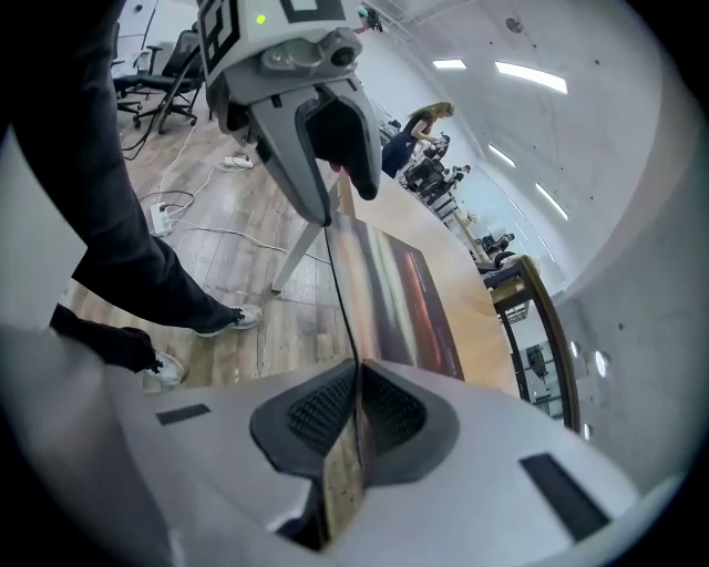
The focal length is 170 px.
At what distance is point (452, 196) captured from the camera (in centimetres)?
424.3

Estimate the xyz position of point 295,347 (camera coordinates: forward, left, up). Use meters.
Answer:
(0.828, 0.349, -0.372)

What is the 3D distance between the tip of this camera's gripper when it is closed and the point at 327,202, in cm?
11.2

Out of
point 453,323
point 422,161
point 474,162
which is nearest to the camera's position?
point 453,323

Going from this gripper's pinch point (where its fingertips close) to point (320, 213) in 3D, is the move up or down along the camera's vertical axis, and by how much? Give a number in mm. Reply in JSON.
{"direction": "up", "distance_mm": 100}

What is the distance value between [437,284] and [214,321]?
75.1 centimetres

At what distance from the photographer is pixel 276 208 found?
1.117 meters

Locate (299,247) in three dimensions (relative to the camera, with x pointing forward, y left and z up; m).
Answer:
(0.577, 0.218, 0.112)

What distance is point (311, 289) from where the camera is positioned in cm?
104.6

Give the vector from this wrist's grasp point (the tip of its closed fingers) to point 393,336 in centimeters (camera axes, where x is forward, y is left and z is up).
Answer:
(4.1, -3.8, 0.0)

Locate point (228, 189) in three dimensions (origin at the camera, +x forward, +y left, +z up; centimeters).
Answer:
(90.4, 91.5, 61.9)

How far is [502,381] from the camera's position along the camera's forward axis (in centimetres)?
33.6

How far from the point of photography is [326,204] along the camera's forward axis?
11.5cm

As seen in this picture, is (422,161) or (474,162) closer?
(422,161)

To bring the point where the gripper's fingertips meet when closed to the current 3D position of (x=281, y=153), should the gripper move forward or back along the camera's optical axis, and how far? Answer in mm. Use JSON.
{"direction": "back", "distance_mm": 25}

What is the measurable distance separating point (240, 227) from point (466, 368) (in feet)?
3.992

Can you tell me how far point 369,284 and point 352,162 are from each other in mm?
119

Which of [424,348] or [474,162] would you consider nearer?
[424,348]

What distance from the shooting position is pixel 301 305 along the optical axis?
3.138ft

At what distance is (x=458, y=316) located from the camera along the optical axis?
28.6 cm

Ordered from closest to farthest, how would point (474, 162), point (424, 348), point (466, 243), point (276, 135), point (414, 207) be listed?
point (276, 135)
point (424, 348)
point (414, 207)
point (466, 243)
point (474, 162)

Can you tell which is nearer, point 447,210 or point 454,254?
point 454,254

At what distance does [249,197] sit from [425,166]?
9.806 feet

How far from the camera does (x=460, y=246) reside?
662mm

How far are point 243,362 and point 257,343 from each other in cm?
11.4

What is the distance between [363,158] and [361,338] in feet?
0.521

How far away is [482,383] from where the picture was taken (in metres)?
0.244
